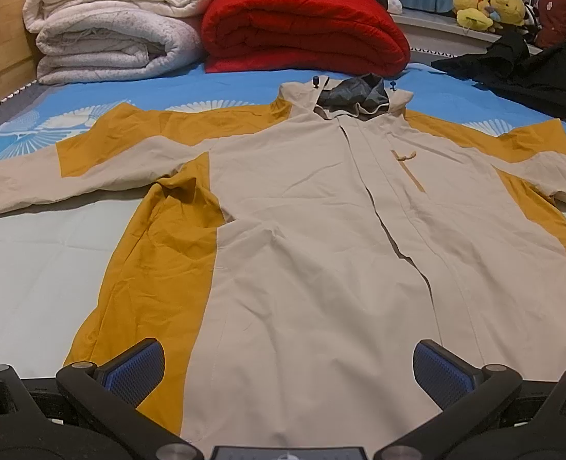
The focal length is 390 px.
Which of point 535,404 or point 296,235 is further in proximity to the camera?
point 296,235

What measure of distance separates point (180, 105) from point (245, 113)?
0.647 feet

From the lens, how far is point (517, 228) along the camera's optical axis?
1.414ft

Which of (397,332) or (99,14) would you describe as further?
(99,14)

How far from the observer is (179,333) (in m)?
0.309

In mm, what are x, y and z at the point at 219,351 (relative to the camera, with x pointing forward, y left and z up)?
(294, 51, -97)

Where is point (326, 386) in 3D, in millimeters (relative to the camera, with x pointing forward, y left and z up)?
(266, -32, -116)

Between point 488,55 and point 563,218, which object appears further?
point 488,55

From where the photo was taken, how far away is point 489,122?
2.589 ft

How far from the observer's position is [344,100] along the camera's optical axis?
2.355ft

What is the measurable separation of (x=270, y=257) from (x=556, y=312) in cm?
30.7

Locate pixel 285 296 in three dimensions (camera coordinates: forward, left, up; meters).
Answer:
(0.335, -0.002, -0.059)

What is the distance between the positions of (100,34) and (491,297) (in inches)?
45.87

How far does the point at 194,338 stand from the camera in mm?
305

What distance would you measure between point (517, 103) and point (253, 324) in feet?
3.635

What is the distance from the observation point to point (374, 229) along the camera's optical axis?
0.433m

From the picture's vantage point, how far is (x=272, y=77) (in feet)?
3.165

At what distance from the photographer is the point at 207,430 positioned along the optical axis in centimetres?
24.0

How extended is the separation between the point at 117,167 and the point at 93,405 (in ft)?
1.672

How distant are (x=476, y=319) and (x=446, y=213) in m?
0.176

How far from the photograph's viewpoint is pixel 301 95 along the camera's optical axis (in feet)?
2.289

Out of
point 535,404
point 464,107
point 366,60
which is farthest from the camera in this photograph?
point 366,60

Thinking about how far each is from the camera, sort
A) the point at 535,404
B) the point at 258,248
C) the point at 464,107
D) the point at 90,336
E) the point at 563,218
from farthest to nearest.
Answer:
the point at 464,107 → the point at 563,218 → the point at 258,248 → the point at 90,336 → the point at 535,404
